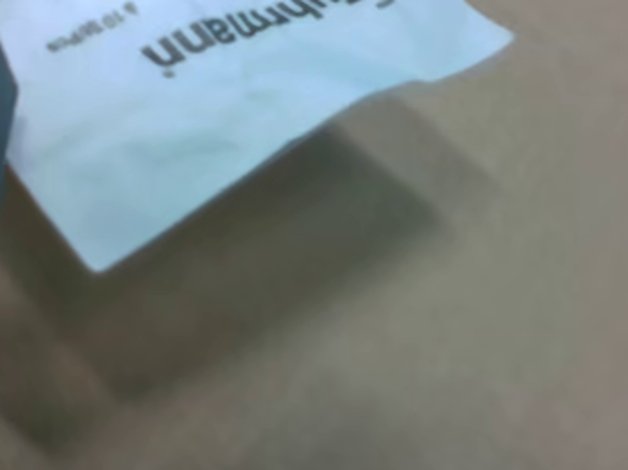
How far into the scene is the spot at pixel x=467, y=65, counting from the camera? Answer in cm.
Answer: It's about 15.2 cm away.
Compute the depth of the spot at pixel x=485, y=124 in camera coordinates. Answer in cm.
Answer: It's roughly 18.8 cm from the lens.
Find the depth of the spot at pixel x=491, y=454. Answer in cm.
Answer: 14.5 cm or so.
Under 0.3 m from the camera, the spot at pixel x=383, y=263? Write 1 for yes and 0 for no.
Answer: 1
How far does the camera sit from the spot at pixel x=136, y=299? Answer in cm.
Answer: Roughly 14.7 cm from the viewpoint.
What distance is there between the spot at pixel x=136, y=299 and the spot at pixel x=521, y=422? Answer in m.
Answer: Somewhere around 0.054 m.
